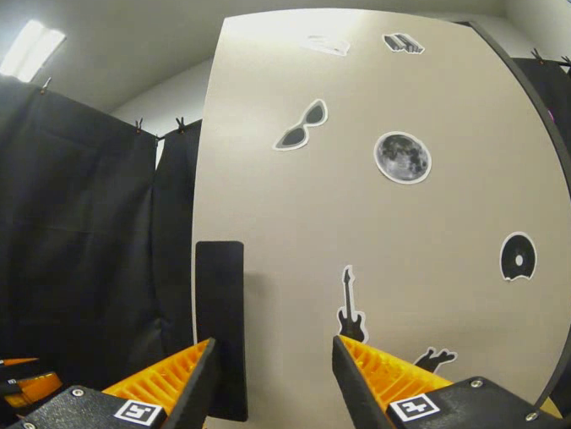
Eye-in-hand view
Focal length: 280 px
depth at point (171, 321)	659 millimeters
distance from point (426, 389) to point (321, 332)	87 millimeters
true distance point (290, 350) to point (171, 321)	647 millimeters
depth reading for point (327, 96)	189 millimeters
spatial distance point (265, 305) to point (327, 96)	176 millimeters
